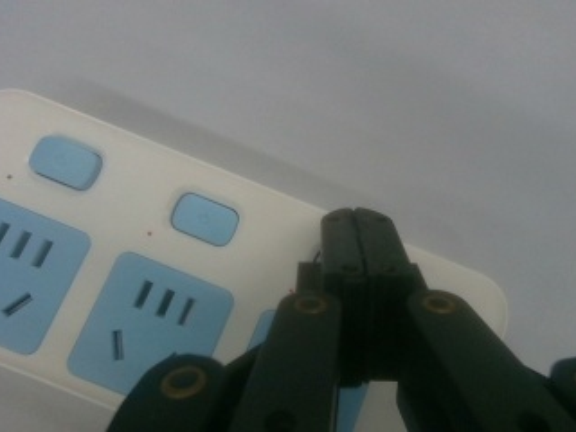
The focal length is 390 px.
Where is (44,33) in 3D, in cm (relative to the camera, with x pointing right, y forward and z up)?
(-9.1, 15.3, 6.9)

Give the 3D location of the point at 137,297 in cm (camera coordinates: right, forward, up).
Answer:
(-4.0, 10.8, -2.2)

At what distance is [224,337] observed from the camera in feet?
0.350

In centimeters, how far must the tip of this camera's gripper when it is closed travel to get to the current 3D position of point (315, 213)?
1.2

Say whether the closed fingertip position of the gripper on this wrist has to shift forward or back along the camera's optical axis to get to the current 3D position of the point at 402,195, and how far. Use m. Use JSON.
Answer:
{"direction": "forward", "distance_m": 0.034}

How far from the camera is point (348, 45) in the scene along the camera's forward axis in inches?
6.08

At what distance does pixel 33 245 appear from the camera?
111 mm

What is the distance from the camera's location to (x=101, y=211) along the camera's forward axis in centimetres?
11.2

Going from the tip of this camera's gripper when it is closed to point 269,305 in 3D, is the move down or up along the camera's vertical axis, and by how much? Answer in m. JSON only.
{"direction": "down", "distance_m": 0.018}

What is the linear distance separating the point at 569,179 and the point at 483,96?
1.87 inches

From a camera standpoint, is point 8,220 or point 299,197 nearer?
point 8,220

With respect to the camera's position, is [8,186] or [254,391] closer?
[254,391]

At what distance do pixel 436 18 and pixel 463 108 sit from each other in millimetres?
40

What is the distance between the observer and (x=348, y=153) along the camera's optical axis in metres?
0.147

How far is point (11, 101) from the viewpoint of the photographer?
0.389 feet

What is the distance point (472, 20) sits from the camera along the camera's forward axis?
0.516ft

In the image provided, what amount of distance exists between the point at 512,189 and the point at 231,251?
110 millimetres

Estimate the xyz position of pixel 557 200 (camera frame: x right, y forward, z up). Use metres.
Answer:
(0.106, 0.145, 0.006)

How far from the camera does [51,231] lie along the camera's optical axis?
11.1 cm

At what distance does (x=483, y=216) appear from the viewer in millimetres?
144

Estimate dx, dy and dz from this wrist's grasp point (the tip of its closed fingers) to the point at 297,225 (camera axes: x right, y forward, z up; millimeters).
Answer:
(-15, 2, 4)

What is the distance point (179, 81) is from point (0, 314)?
9.4 centimetres

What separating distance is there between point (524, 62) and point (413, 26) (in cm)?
4.9

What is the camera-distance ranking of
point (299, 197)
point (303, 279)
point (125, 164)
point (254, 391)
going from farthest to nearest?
point (299, 197) > point (125, 164) > point (303, 279) > point (254, 391)

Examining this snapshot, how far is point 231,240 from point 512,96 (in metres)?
0.127

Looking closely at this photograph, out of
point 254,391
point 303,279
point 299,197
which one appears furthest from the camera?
point 299,197

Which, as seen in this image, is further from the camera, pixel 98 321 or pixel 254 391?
pixel 98 321
